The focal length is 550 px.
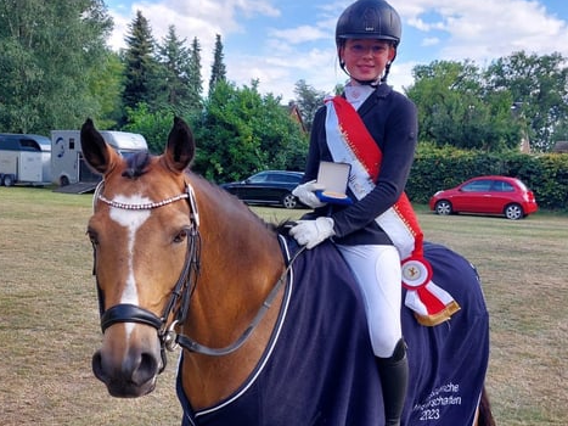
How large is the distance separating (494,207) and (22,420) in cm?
2210

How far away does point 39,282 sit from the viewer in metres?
8.30

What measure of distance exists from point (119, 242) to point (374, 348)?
1170mm

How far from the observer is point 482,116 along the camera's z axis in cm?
3551

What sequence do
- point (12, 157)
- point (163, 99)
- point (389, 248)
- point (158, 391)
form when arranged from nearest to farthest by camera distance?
point (389, 248) < point (158, 391) < point (12, 157) < point (163, 99)

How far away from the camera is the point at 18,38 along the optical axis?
102 feet

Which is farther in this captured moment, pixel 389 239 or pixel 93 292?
pixel 93 292

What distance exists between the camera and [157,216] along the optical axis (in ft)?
5.75

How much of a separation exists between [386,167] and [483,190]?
74.4ft

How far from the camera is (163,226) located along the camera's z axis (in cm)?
175

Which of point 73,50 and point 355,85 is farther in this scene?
point 73,50

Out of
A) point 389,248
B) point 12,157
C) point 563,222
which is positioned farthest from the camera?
point 12,157

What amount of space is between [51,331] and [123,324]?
206 inches

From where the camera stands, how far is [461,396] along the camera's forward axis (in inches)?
115

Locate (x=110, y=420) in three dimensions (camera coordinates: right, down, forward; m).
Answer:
(-1.41, 1.68, 4.22)

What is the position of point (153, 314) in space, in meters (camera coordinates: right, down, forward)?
(-0.40, 0.31, 1.62)

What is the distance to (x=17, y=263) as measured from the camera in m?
9.52

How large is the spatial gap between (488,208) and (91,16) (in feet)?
83.7

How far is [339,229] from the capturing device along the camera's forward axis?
2.33 m

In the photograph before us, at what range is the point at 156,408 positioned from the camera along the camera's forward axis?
4.52 metres

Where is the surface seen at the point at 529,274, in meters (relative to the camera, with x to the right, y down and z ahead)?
(4.52, 1.16, 10.49)

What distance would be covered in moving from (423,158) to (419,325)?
26702mm

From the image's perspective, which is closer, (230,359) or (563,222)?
(230,359)
